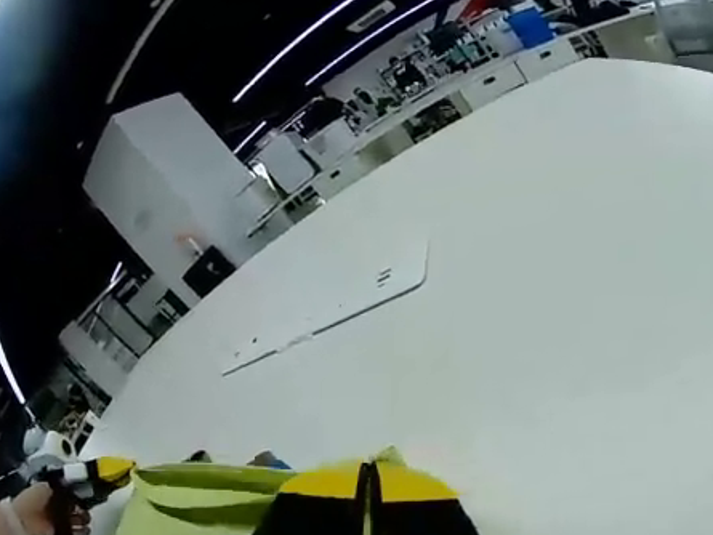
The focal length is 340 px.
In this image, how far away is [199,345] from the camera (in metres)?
0.645

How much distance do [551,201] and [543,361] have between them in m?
0.149

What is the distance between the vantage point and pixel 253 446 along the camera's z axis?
229 mm

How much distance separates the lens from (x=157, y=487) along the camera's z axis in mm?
194

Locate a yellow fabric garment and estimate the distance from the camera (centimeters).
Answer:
[177,526], 15.6 centimeters

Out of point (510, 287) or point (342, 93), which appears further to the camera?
point (342, 93)

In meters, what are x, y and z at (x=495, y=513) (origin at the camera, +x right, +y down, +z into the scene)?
(0.051, 0.089, 0.091)

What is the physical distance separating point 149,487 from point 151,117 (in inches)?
121.18

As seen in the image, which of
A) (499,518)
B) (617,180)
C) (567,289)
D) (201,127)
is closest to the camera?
(499,518)

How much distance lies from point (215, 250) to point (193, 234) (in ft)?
0.845

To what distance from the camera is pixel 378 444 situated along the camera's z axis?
158 mm

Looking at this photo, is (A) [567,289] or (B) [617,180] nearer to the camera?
(A) [567,289]

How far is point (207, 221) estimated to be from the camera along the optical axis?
2471mm

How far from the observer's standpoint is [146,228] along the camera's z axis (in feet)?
8.749

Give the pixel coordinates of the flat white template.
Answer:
(329,306)

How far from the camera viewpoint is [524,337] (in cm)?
15.2

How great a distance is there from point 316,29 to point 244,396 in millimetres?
4993

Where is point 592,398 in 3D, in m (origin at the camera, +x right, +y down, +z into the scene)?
(0.093, 0.049, 0.102)

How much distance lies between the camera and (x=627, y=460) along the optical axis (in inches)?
2.85
